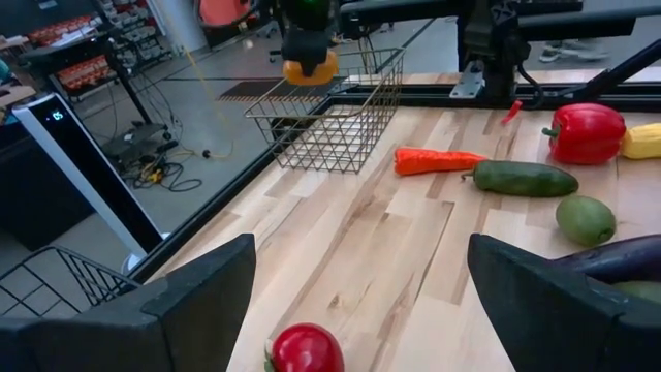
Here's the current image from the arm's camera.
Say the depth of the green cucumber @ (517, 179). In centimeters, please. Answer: 43.5
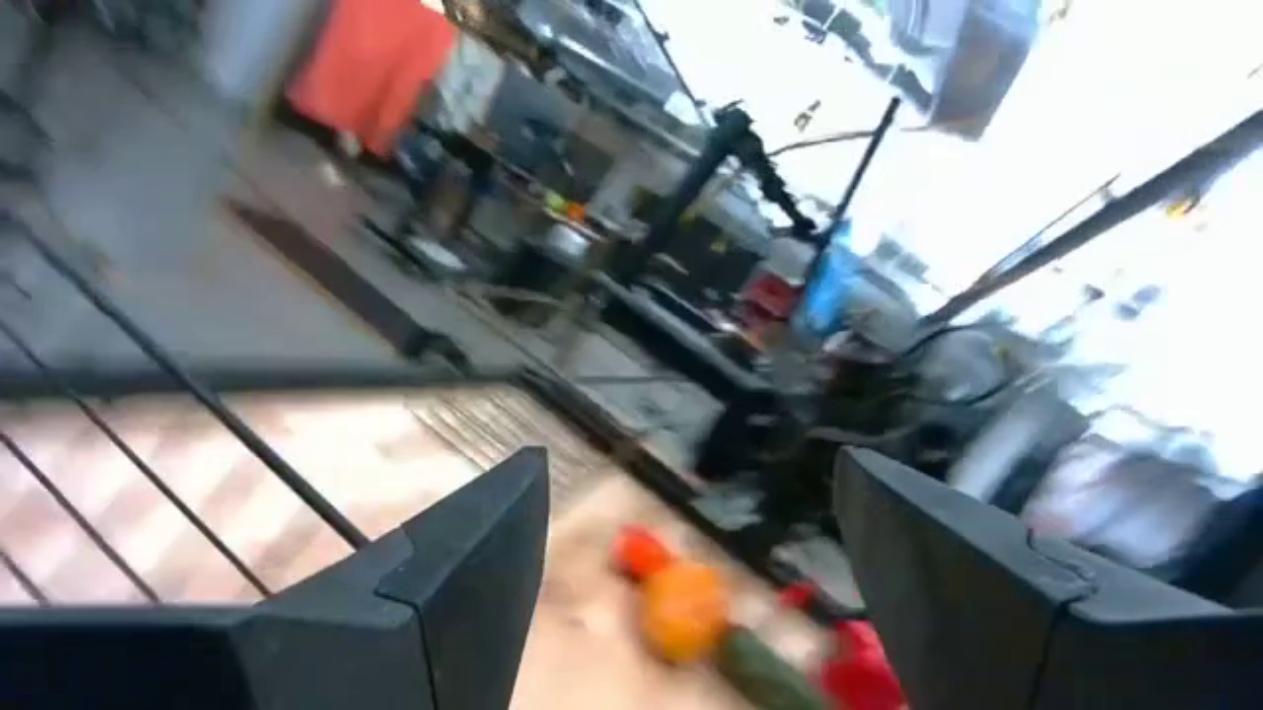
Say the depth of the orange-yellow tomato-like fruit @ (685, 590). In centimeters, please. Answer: 48.3
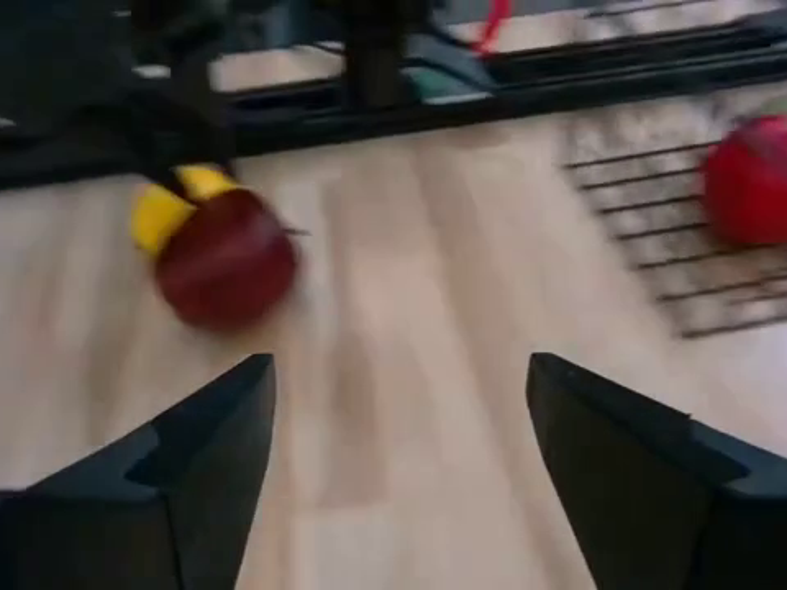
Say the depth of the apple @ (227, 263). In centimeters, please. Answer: 26.4
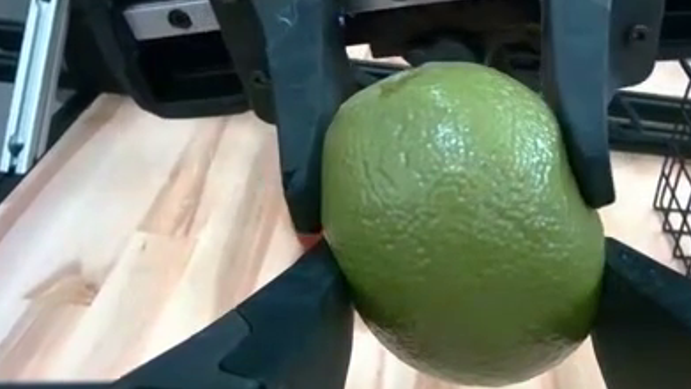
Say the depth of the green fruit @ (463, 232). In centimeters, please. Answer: 7.9
